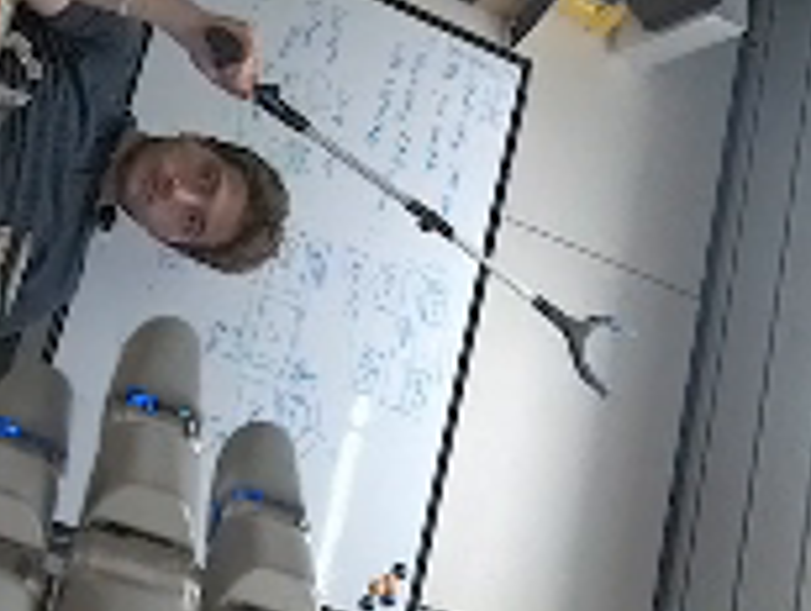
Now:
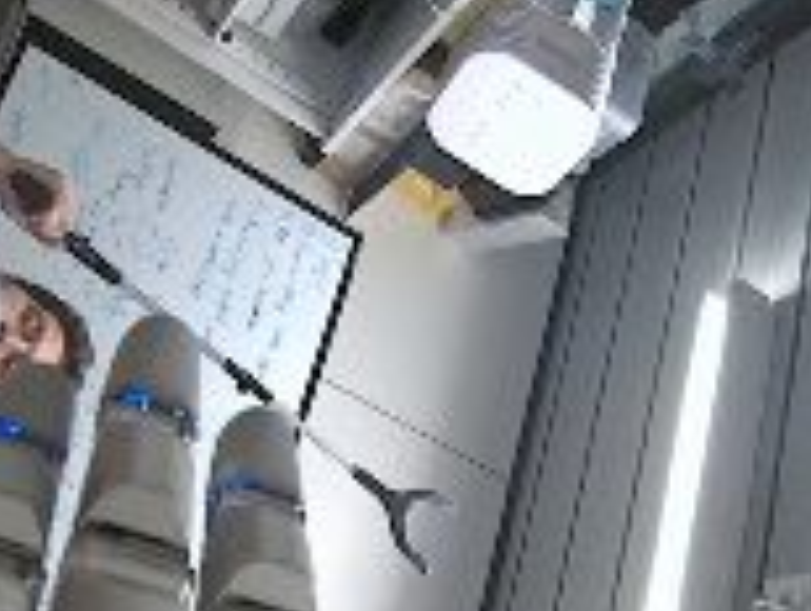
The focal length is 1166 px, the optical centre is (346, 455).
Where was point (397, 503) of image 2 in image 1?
[578, 330]
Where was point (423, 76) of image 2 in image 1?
out of view
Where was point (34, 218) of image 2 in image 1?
[226, 72]
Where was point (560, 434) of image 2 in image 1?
[751, 242]
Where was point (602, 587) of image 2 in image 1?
[809, 386]
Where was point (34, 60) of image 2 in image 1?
out of view
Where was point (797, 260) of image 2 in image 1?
out of view
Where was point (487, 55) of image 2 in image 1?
out of view
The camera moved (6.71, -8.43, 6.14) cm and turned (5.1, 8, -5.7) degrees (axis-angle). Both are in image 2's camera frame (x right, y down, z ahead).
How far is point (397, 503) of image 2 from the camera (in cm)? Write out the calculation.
Match in image 1: (578, 330)
Lens distortion: small, but non-square pixels can throw off triangulation
Estimated depth ≈ 260.8 cm
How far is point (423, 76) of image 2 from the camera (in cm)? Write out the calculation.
Match in image 1: out of view, so can't triangulate
Estimated depth ≈ 240.6 cm
